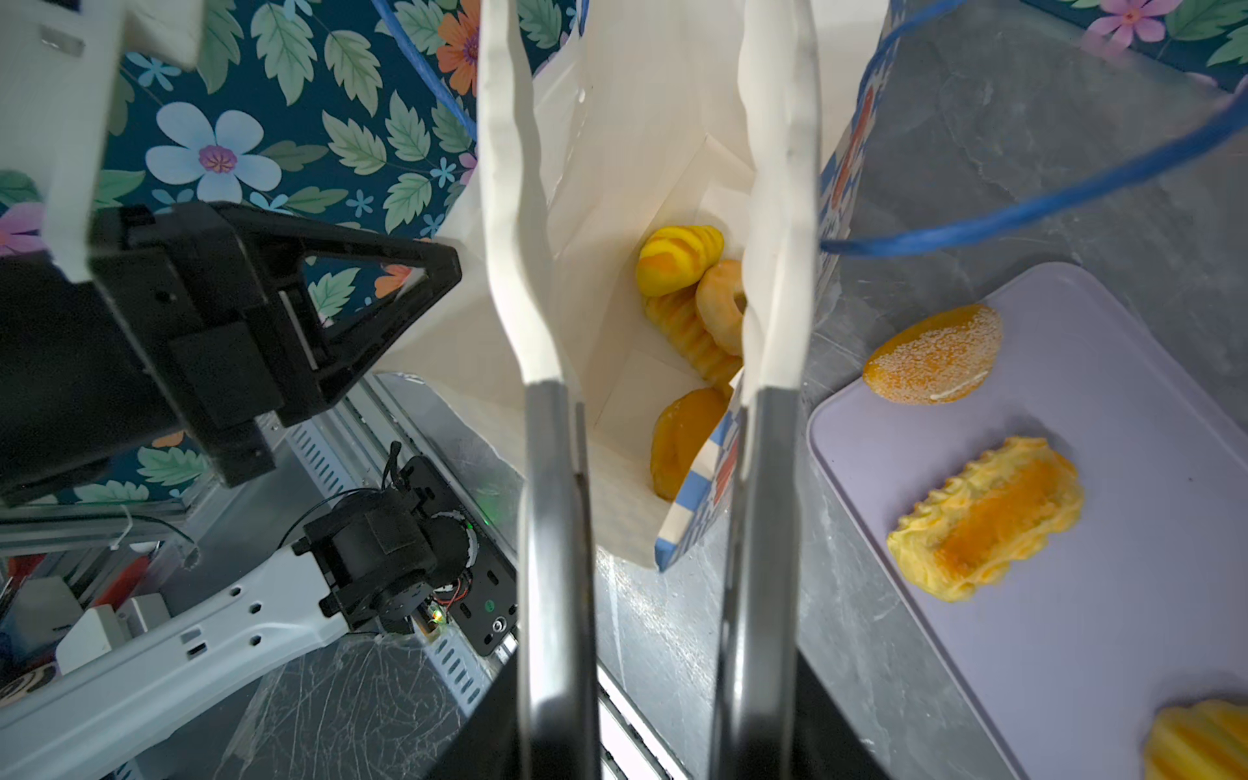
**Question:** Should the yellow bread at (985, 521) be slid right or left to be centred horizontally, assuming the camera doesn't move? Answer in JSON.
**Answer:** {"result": "left"}

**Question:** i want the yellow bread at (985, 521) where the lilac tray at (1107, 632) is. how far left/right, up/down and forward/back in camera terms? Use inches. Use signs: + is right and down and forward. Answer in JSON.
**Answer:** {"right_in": 3.8, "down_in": 3.2, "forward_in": 0.2}

